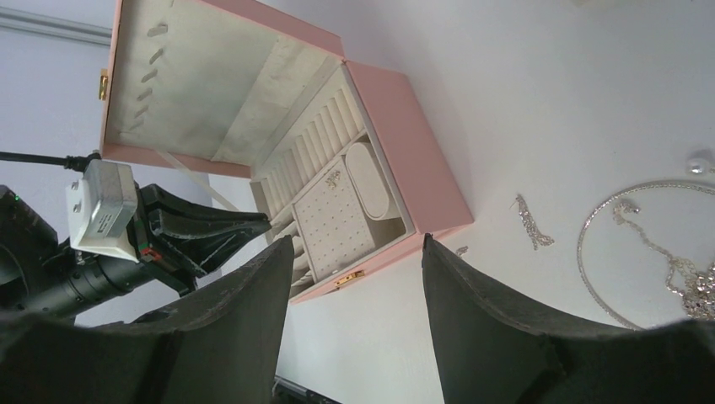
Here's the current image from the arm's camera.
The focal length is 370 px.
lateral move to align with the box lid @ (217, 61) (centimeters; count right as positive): -12.2
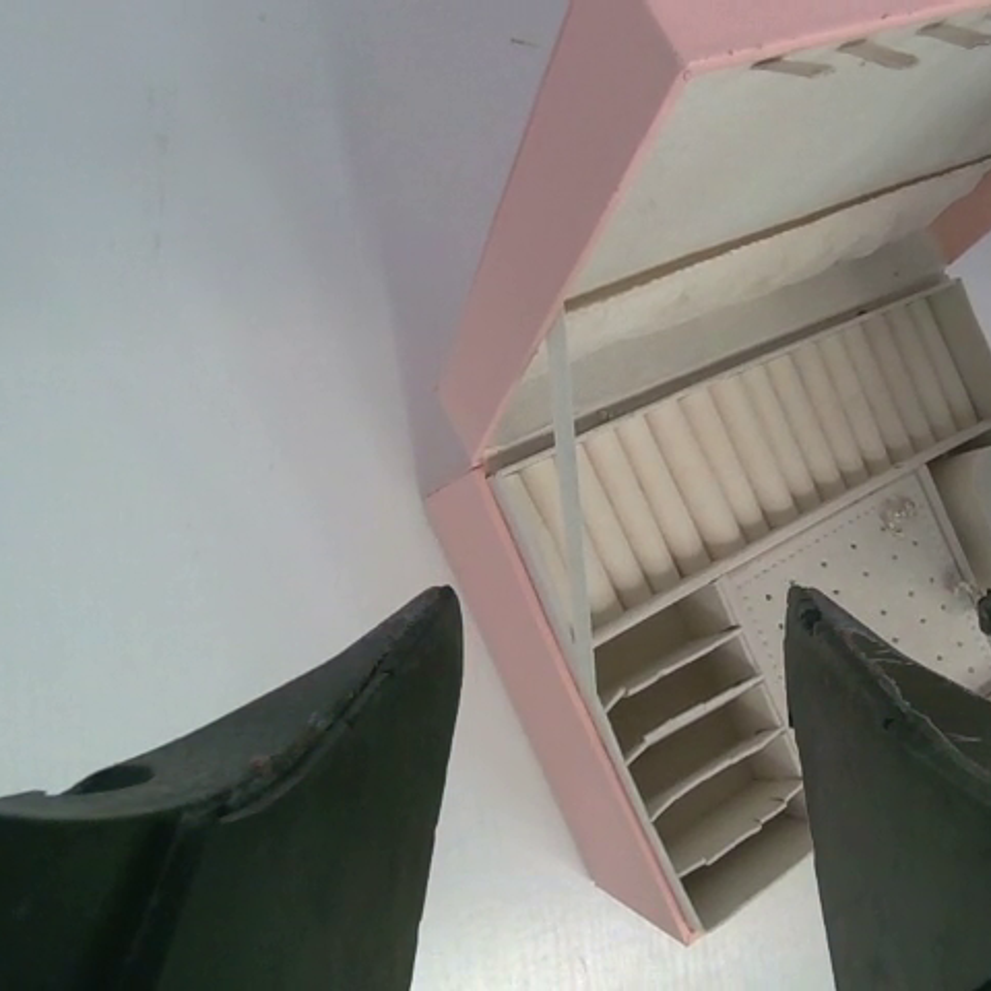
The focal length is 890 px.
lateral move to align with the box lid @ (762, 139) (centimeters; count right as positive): 3.3
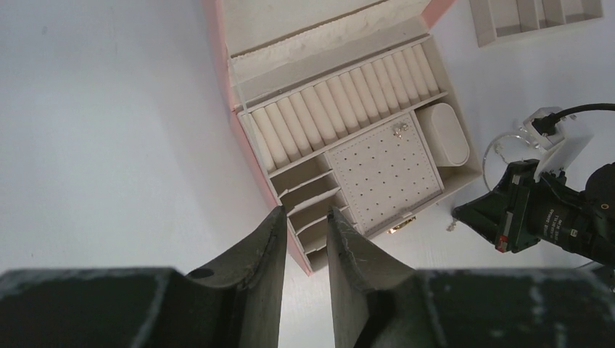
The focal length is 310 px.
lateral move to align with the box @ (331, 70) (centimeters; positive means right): 2.4
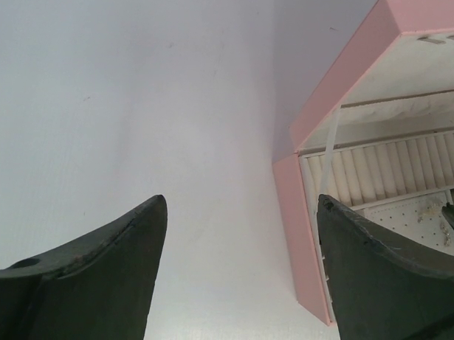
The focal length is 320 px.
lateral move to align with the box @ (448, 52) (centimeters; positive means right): 14.5
